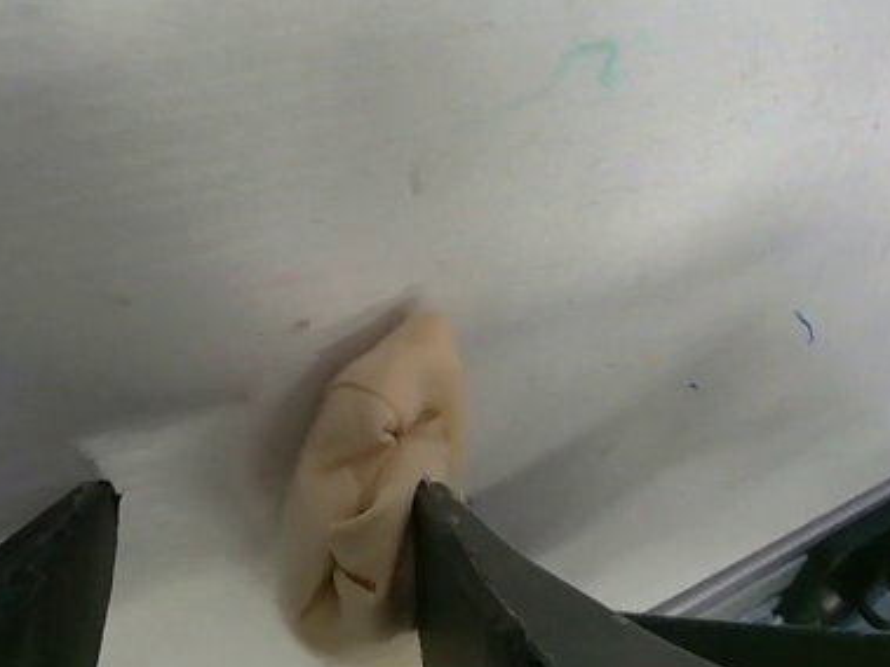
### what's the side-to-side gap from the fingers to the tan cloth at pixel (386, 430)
About 0.020 meters to the right.

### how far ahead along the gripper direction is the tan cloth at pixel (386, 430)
0.013 meters from the fingertips.

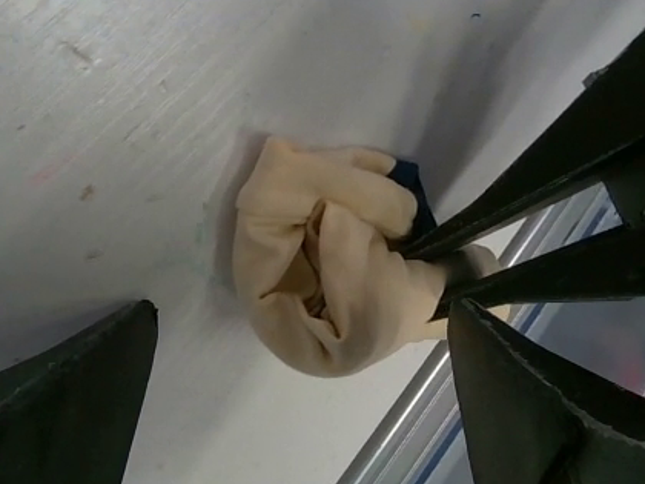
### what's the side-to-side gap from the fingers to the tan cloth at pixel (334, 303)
About 0.008 meters to the right.

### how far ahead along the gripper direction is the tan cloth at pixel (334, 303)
0.006 meters from the fingertips.

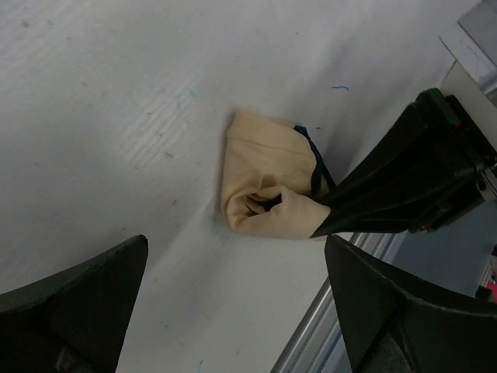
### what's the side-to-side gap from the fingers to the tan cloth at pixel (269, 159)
About 0.020 meters to the right.

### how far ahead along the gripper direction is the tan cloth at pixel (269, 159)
0.074 meters from the fingertips.

